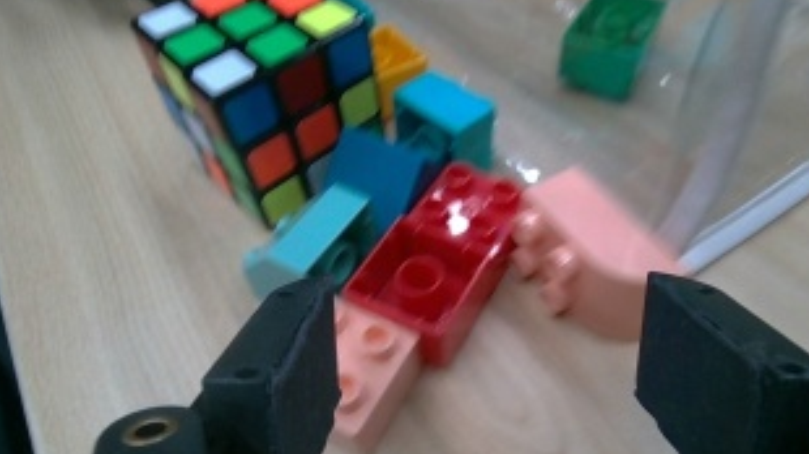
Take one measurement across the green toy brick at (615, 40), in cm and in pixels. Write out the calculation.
Physical span ≈ 3.3 cm
Edge pixels: (572, 23), (645, 52)
Span in pixels = √((645 − 572)² + (52 − 23)²) = 79 px
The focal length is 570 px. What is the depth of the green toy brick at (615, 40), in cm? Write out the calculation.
Depth = focal length × physical span ÷ span in pixels = 570 × 3.3 ÷ 79 = 23.8 cm
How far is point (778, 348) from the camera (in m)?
0.071
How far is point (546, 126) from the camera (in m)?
0.230
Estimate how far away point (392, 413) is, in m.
0.158
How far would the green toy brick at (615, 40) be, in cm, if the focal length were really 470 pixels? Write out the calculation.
Depth = focal length × physical span ÷ span in pixels = 470 × 3.3 ÷ 79 = 19.6 cm
